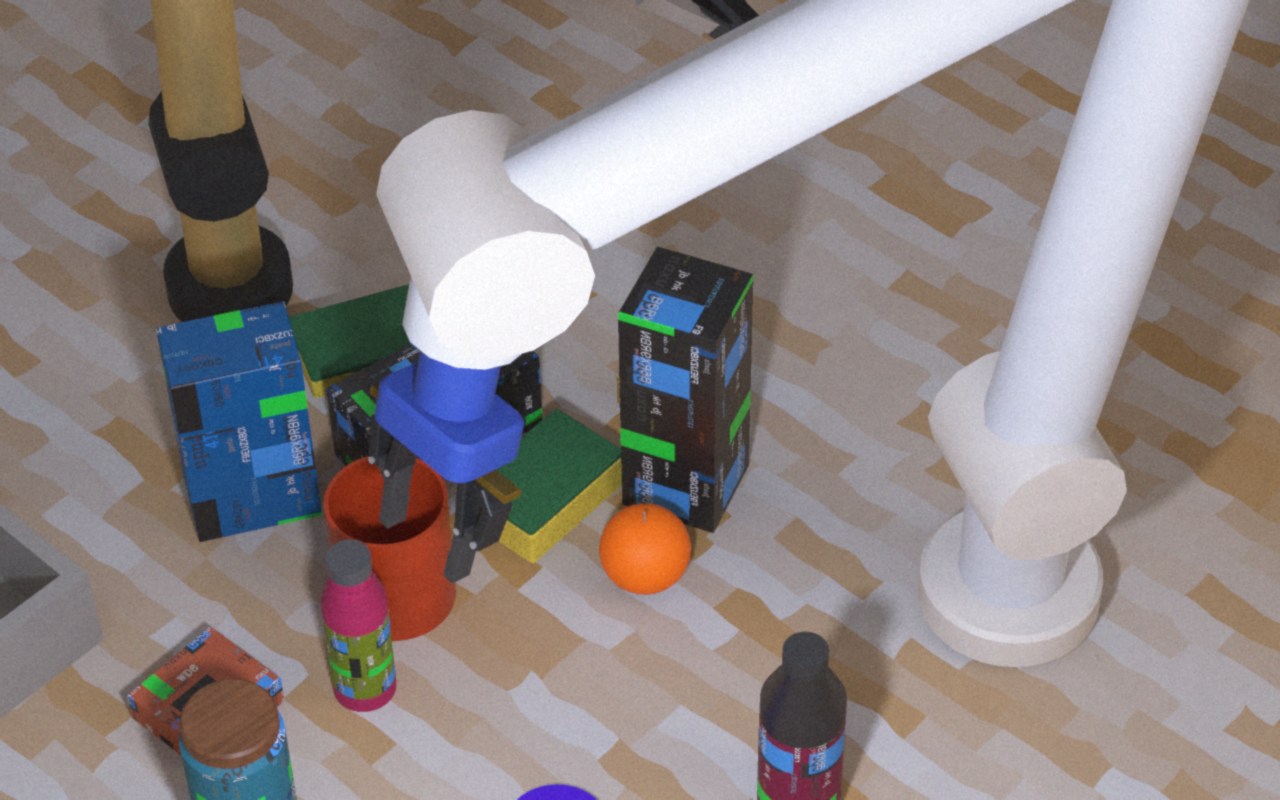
camera depth of the surface at <230, 651> (meters) ... 2.13
depth of the box at <241, 420> (meters) ... 2.15
the surface at <205, 223> rearward offset from the bottle at <802, 725> (meters) ... 0.34
the sponge at <557, 482> range from camera (meters) ... 2.21
